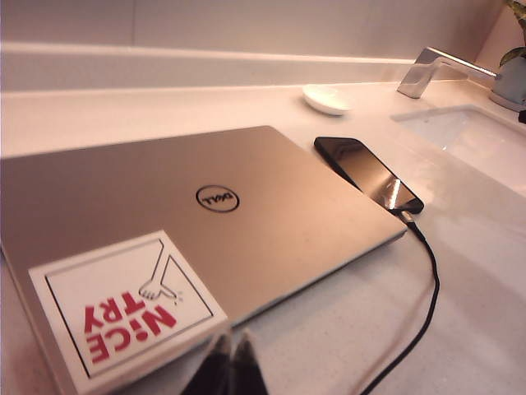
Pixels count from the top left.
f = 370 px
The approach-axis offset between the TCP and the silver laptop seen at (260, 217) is 217 millimeters.
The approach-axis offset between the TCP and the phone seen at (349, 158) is 401 millimeters.
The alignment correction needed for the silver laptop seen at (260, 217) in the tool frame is 2 millimeters to the left and 96 millimeters down.
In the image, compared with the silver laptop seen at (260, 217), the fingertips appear lower.
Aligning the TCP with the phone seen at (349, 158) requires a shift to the right.
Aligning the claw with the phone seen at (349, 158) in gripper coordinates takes 112 millimeters to the right and 116 millimeters down.
